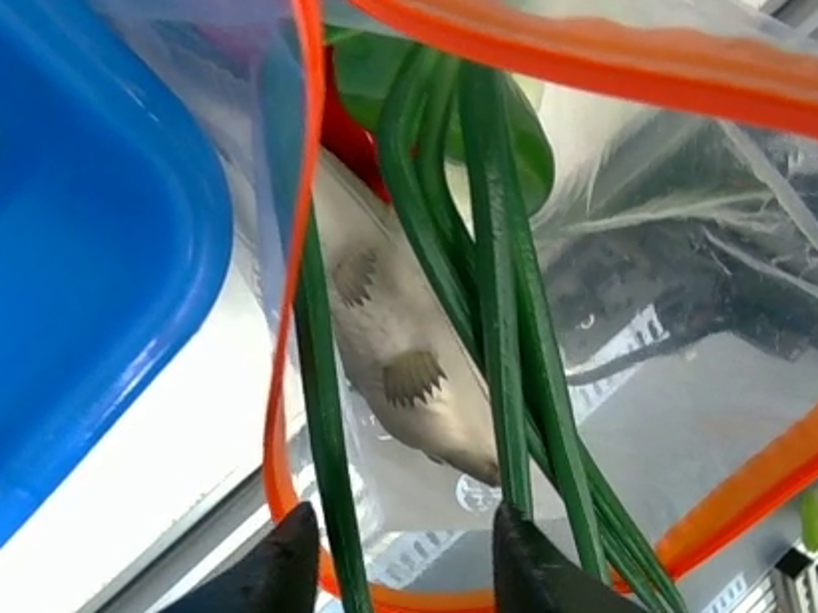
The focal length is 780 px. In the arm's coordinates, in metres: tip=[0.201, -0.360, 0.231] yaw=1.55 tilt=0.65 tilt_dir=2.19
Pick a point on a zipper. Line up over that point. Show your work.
Zipper: pixel (645, 66)
Where the gripper would land: (121, 235)
Gap right in the image ≈ 0.013 m
Gap up in the image ≈ 0.080 m
Image right, in the arm's axes = (cos(yaw), sin(yaw)) = (cos(1.55), sin(1.55)) = (0.021, 1.000)
Image up, in the arm's axes = (-sin(yaw), cos(yaw)) = (-1.000, 0.021)
Move = gap right × image right + gap up × image up = 0.013 × (0.021, 1.000) + 0.080 × (-1.000, 0.021) = (-0.080, 0.015) m
Goal = tip + move = (0.201, -0.360) + (-0.080, 0.015) = (0.121, -0.345) m
Length of the move = √((-0.080)² + 0.015²) = 0.081 m
Lined up to begin with (within 0.02 m)? 0.081 ≥ 0.02, so no
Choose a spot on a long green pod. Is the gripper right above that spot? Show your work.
Long green pod: pixel (333, 438)
Where the gripper would land: (121, 235)
Gap right in the image ≈ -0.011 m (as if seen from straight overhead; perspective puts the point's pixel right of the landing spot)
Gap up in the image ≈ 0.018 m (as if seen from straight overhead; perspective puts the point's pixel below the landing spot)
Image right, in the arm's axes = (cos(yaw), sin(yaw)) = (cos(1.55), sin(1.55)) = (0.021, 1.000)
Image up, in the arm's axes = (-sin(yaw), cos(yaw)) = (-1.000, 0.021)
Move = gap right × image right + gap up × image up = -0.011 × (0.021, 1.000) + 0.018 × (-1.000, 0.021) = (-0.018, -0.011) m
Goal = tip + move = (0.201, -0.360) + (-0.018, -0.011) = (0.183, -0.371) m
Length of the move = √((-0.018)² + (-0.011)²) = 0.021 m
Lined up (within 0.02 m)? 0.021 ≥ 0.02, so no
